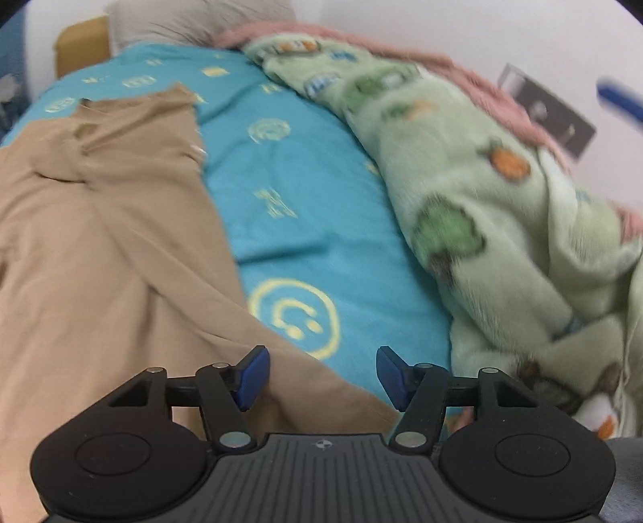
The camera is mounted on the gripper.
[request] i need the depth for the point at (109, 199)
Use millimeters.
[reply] 210 mm
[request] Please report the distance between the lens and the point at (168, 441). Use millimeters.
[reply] 54 mm
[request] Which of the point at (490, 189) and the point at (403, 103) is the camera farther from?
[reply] the point at (403, 103)
